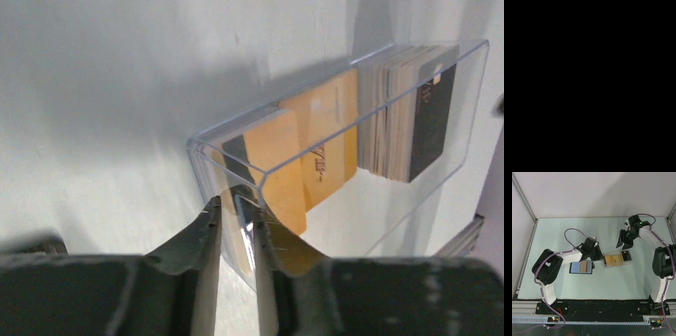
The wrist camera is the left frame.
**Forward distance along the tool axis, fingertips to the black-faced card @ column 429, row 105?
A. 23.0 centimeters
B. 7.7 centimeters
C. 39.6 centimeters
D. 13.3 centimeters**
B

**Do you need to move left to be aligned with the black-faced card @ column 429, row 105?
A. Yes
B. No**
B

